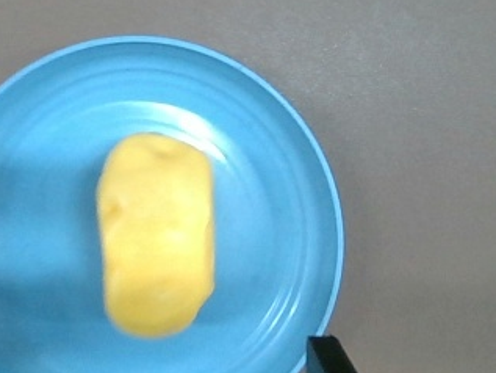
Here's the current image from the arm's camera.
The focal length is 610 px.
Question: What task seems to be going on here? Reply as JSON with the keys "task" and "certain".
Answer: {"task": "possibly picking an object up from a plate or placing it there", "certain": false}

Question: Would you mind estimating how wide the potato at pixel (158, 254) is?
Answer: approx. 1.9 inches

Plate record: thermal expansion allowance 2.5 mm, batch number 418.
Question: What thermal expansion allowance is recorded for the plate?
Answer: The recorded thermal expansion allowance is 2.5 mm.

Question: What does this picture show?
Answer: A rounded, oblong object rests on a round plate on a plain surface, with a small dark part poking in at the bottom edge.

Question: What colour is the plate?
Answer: The plate is blue.

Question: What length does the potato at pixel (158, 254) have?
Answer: approx. 3.5 inches

